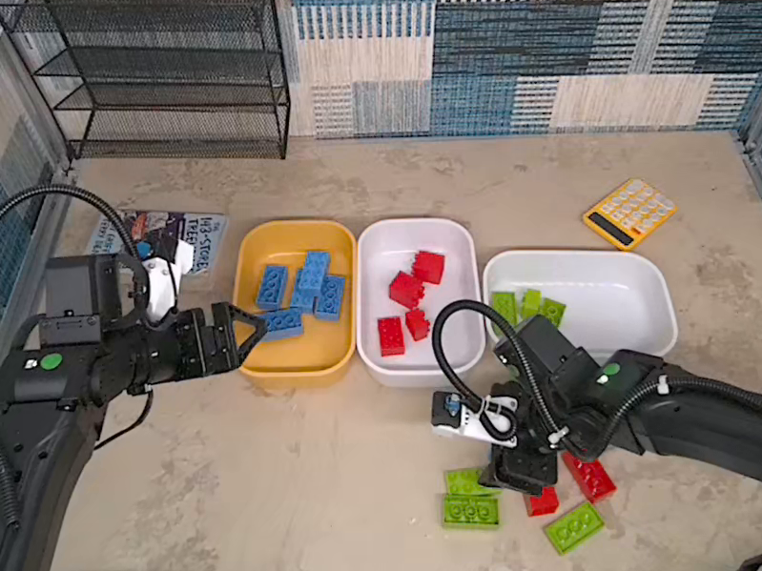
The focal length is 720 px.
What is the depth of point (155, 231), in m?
1.084
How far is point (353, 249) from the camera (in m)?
1.015
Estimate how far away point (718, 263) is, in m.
1.077
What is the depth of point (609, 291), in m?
1.022
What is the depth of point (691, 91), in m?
1.222
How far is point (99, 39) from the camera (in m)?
1.112
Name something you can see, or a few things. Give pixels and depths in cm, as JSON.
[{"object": "red lego brick flat", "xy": [395, 333], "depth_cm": 97.5}, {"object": "green lego plate hollow", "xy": [459, 513], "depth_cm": 83.1}, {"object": "green lego plate", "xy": [577, 526], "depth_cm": 82.9}, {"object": "red lego brick tall", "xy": [428, 267], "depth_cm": 103.9}, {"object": "large red lego brick", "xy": [408, 291], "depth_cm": 101.7}, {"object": "black wire mesh shelf", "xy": [140, 50], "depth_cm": 112.0}]
